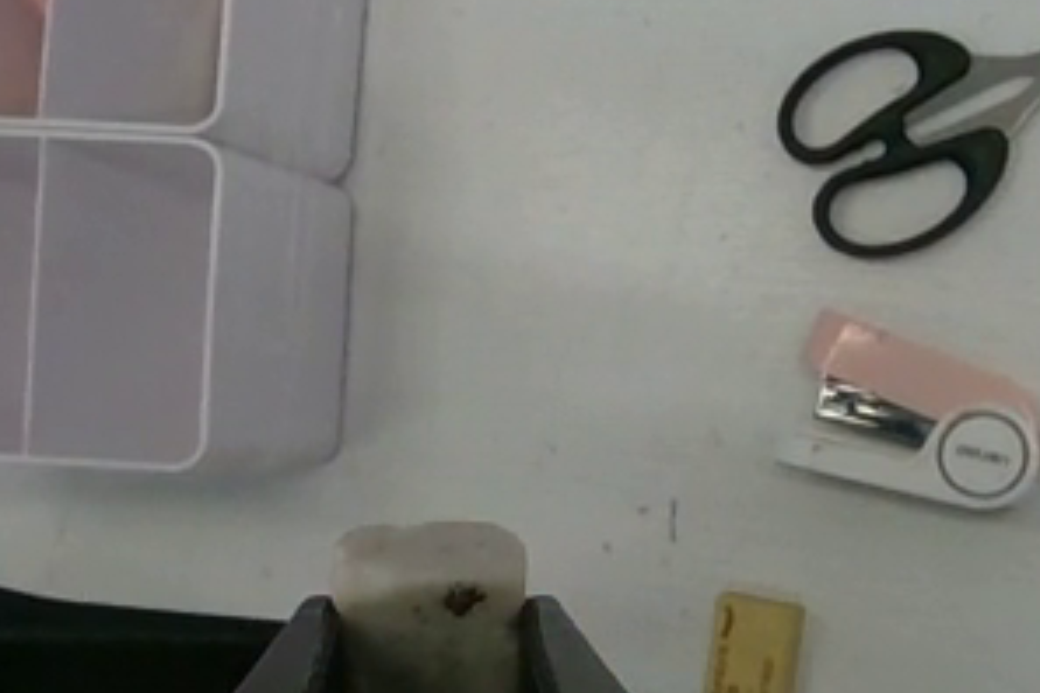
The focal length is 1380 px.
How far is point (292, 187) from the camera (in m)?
0.415
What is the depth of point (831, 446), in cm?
34.6
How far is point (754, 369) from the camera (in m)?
0.381
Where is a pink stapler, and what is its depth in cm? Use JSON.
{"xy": [922, 421], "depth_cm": 33.8}
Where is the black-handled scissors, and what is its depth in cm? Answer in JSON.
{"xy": [915, 131], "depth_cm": 36.0}
